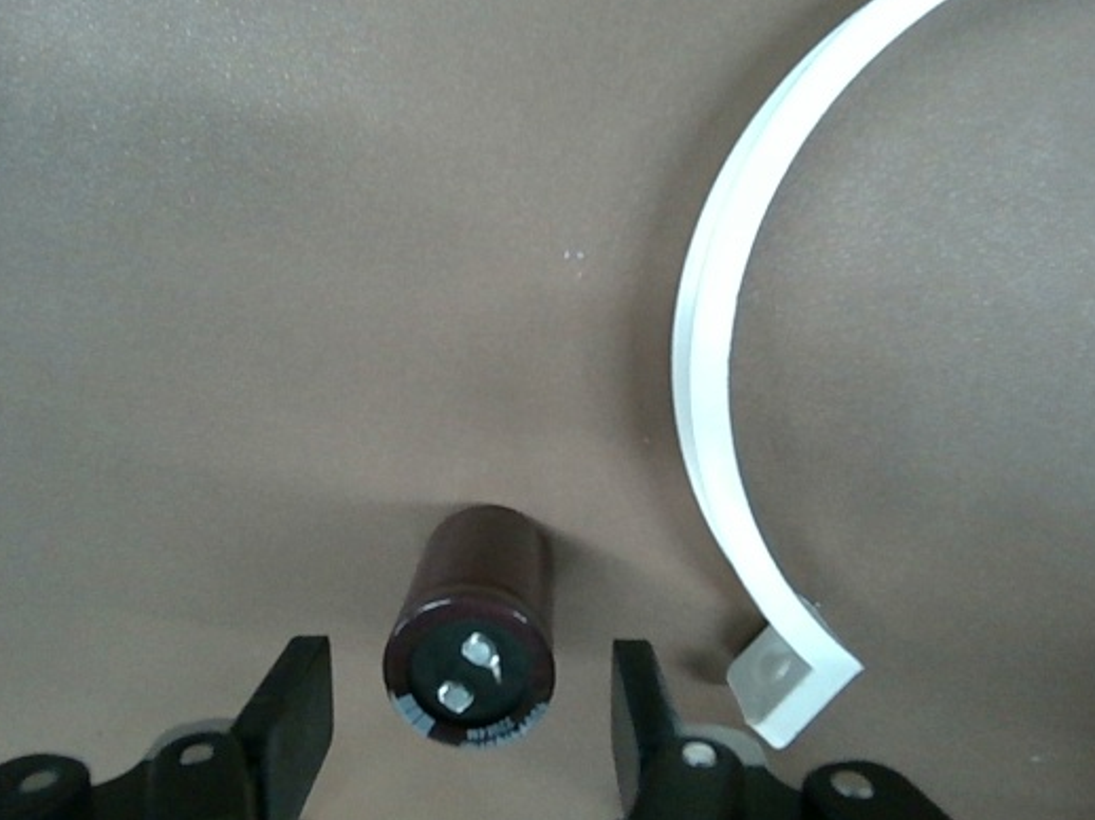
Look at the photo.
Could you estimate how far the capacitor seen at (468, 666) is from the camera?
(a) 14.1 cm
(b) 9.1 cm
a
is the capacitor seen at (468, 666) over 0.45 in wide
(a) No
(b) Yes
b
